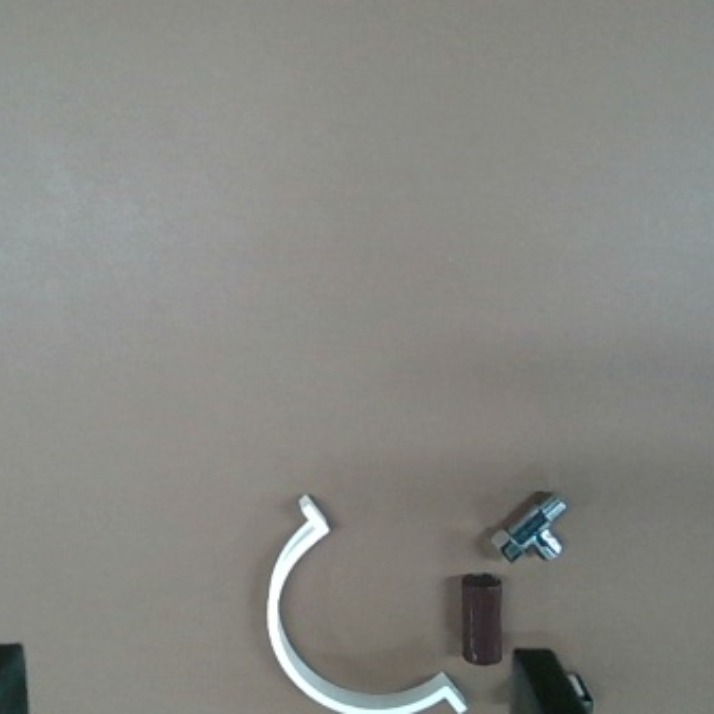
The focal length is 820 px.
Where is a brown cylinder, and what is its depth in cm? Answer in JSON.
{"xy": [479, 587], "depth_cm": 59.9}
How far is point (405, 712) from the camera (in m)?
0.610
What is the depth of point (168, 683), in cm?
62.7
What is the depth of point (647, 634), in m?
0.630
